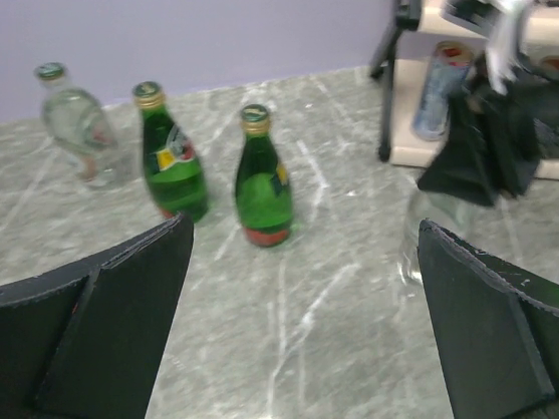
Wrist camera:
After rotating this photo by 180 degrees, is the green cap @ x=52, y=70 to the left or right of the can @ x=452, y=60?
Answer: Right.
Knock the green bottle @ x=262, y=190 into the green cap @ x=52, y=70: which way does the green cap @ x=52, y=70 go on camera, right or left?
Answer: Left.
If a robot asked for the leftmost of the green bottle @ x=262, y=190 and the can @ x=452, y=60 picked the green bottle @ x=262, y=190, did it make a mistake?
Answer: No.
